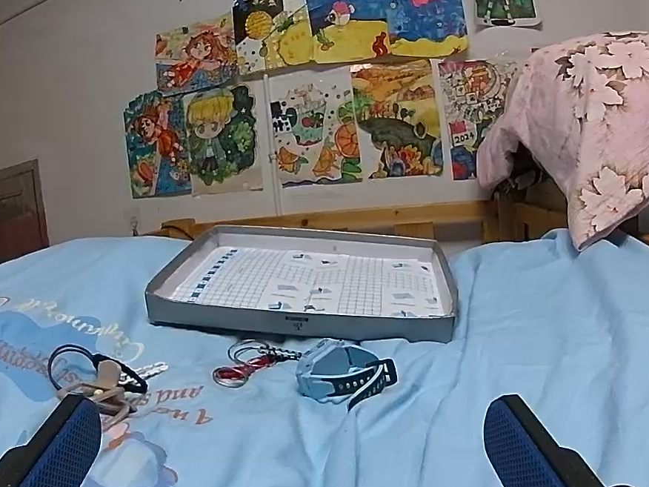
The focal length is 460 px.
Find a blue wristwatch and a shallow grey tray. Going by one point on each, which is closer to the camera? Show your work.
Blue wristwatch: at (344, 371), depth ≈ 38.9 cm
Shallow grey tray: at (300, 322), depth ≈ 46.8 cm
Depths: 38.9 < 46.8
Answer: blue wristwatch
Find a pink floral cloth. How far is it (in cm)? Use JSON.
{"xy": [633, 125], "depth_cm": 48.5}
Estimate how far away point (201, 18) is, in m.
1.385
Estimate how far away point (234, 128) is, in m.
1.442
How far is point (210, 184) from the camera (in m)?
1.503
